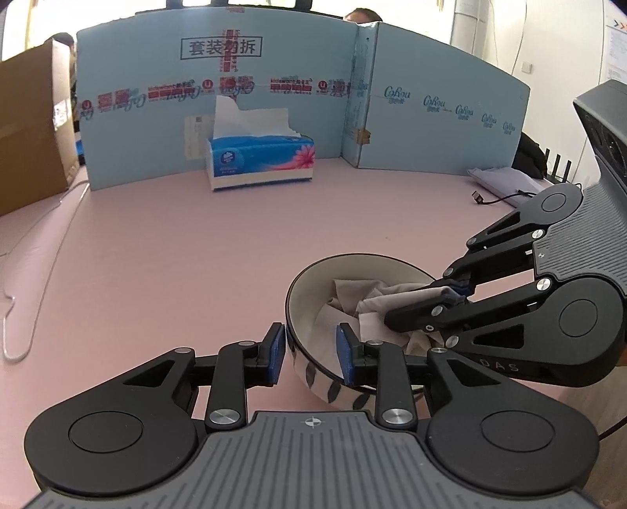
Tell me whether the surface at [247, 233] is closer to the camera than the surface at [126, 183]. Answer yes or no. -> yes
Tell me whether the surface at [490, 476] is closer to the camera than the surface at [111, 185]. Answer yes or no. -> yes
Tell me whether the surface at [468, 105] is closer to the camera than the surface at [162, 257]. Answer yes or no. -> no
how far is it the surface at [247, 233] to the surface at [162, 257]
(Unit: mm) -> approx. 97 millimetres
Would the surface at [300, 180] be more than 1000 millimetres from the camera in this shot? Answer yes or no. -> no
